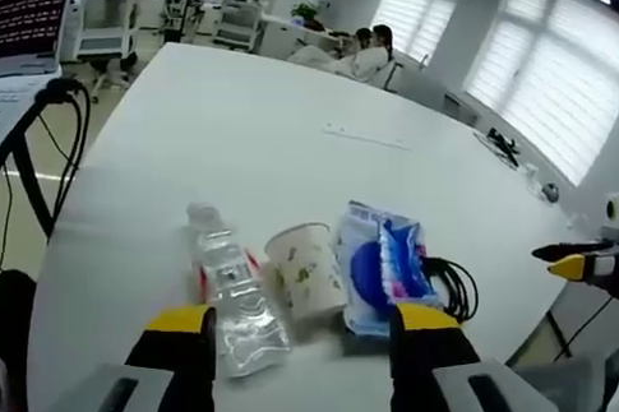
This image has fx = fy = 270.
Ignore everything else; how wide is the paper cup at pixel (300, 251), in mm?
52
